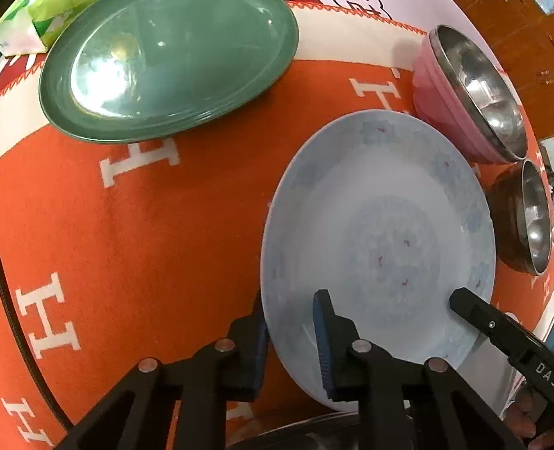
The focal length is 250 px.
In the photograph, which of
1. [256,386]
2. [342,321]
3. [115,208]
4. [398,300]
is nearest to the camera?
[256,386]

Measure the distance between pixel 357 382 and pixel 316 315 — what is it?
0.143 feet

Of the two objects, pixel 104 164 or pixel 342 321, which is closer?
pixel 342 321

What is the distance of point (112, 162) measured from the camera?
114 mm

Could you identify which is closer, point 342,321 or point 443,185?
point 342,321

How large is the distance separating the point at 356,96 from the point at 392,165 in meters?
0.06

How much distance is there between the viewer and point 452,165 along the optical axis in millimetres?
142

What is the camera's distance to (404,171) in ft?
0.48

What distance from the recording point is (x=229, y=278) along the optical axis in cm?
12.4

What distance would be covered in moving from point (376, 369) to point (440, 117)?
16.4 centimetres

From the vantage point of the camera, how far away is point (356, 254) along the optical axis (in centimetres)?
13.6

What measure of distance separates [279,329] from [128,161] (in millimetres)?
114

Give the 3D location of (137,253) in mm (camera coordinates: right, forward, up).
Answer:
(-71, 114, -14)

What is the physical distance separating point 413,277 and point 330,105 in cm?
12.6

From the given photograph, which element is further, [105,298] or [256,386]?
[105,298]

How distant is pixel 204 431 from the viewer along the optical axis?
4.2 cm

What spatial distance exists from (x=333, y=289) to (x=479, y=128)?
0.449 feet

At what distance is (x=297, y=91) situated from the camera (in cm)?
14.6

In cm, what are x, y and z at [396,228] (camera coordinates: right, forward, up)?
(7.4, 14.4, -0.2)

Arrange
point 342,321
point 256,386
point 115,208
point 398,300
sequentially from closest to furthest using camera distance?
point 256,386 → point 342,321 → point 115,208 → point 398,300

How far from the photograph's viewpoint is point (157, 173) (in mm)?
120

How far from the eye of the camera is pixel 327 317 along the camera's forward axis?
3.67 inches

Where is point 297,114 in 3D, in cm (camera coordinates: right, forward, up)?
(1.2, 14.4, 6.7)
